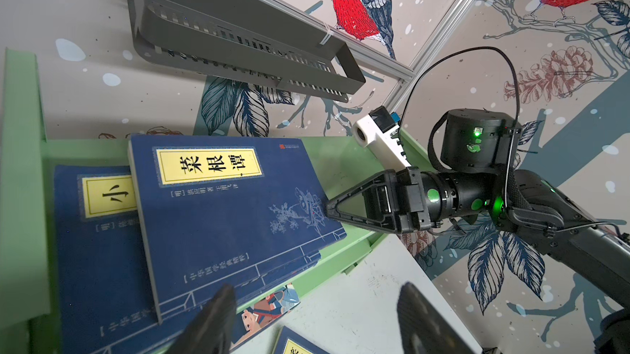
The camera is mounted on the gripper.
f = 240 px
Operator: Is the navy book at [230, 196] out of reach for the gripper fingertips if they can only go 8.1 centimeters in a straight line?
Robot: yes
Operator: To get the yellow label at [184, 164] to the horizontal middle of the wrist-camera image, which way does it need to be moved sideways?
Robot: right
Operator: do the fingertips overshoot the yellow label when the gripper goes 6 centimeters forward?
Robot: no
